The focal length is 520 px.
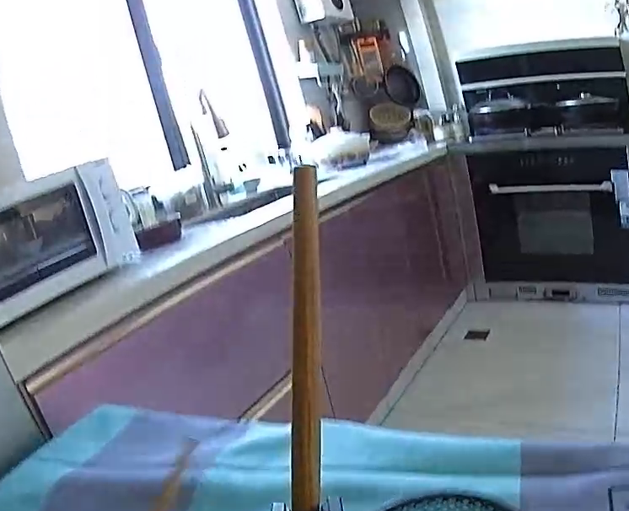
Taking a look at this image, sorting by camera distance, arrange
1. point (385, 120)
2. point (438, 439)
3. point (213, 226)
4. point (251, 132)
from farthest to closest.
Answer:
point (385, 120) > point (251, 132) > point (213, 226) > point (438, 439)

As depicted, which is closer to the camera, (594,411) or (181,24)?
(594,411)

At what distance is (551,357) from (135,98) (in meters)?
1.807

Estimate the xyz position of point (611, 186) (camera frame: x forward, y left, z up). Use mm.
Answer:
(1988, -1270, 372)

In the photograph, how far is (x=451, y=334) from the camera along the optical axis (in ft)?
7.194

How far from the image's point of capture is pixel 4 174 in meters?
1.179

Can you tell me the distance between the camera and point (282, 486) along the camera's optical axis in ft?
1.175

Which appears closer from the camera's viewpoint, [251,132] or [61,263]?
[61,263]

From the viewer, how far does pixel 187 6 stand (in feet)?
6.669

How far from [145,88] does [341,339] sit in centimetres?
116.8

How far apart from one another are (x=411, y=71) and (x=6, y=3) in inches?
83.03

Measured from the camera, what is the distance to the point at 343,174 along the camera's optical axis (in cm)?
180.3

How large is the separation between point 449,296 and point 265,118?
1201 millimetres

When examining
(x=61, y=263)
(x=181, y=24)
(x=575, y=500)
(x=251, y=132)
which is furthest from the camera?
(x=251, y=132)

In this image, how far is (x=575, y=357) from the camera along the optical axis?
1.770m

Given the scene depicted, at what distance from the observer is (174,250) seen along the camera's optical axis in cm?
111.7

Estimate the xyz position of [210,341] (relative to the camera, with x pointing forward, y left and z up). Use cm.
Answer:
(100.2, 20.6, -16.8)

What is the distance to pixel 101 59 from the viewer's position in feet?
5.342

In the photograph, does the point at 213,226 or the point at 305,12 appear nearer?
the point at 213,226

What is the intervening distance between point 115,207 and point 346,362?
2.534 ft

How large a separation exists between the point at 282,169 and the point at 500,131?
1.031 m

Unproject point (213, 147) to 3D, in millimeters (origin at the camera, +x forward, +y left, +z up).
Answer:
(1786, 345, 389)

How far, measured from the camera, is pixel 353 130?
265.2 cm
